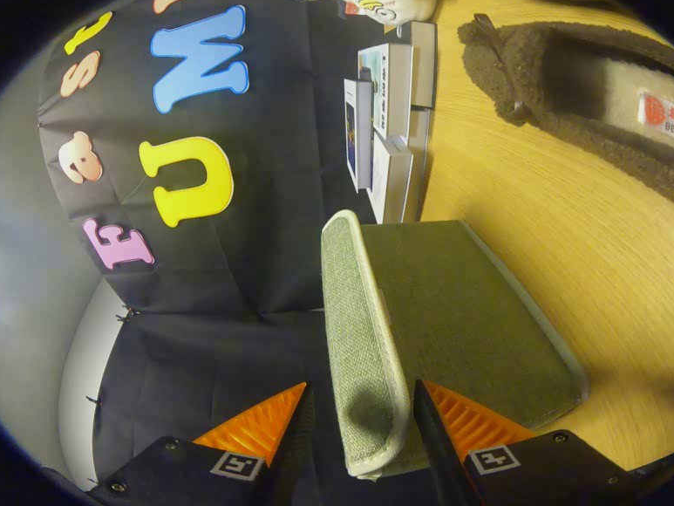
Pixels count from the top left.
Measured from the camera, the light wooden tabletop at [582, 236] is 14.7 cm away.
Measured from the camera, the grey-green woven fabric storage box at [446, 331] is 18.1 cm away.
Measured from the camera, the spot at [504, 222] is 24.7 cm away.
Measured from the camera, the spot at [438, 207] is 40.2 cm away.
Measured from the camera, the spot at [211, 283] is 104.8 cm away.
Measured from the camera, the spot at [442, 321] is 18.9 cm away.
